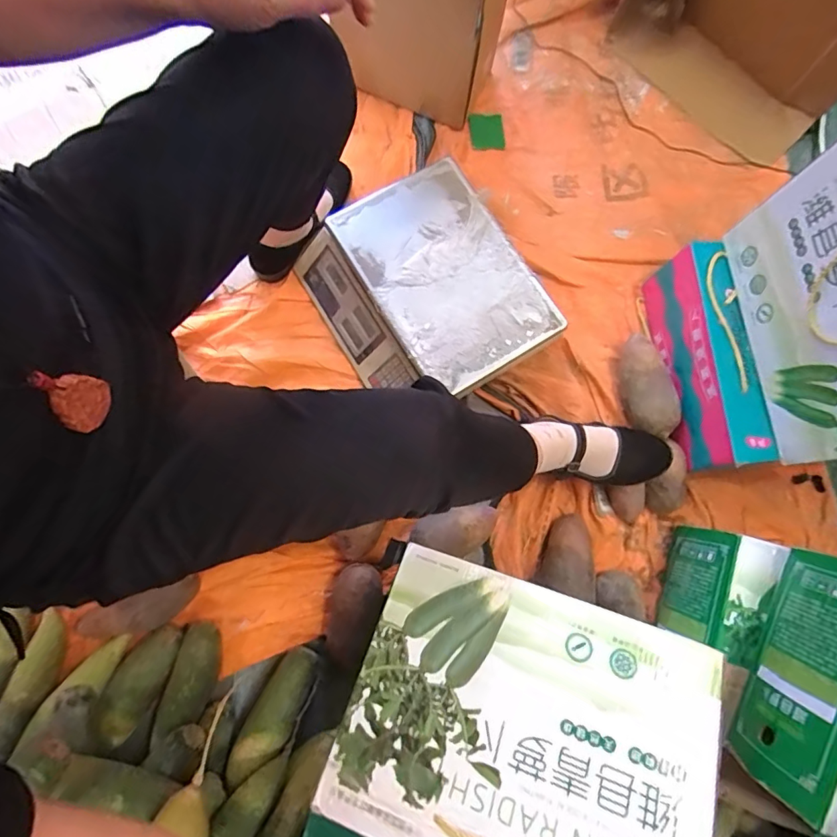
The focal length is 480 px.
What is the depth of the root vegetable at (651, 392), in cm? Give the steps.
Endpoints: (629, 337), (667, 438)
Physical span ≈ 17.1 cm
Span in the image = sqrt((667 - 629)^2 + (438 - 337)^2) = 108 px
Depth = focal length * physical span / span in the image = 480 * 17.1 / 108 = 76.0 cm
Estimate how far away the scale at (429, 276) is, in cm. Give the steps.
Endpoints: (365, 196), (487, 381)
Physical span ≈ 35.2 cm
Span in the image = sqrt((487 - 365)^2 + (381 - 196)^2) = 222 px
Depth = focal length * physical span / span in the image = 480 * 35.2 / 222 = 76.1 cm
